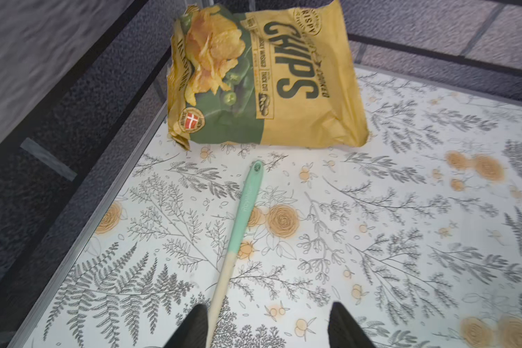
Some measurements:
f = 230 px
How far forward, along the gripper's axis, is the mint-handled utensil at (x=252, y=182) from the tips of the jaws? 19.9 cm or so.
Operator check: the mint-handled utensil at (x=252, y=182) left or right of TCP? Easy: left.
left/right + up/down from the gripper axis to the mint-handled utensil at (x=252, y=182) It's 1.4 cm to the left and 4.5 cm down in the gripper's frame.
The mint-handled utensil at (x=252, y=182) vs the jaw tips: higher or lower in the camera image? In the camera image, the mint-handled utensil at (x=252, y=182) appears higher than the jaw tips.
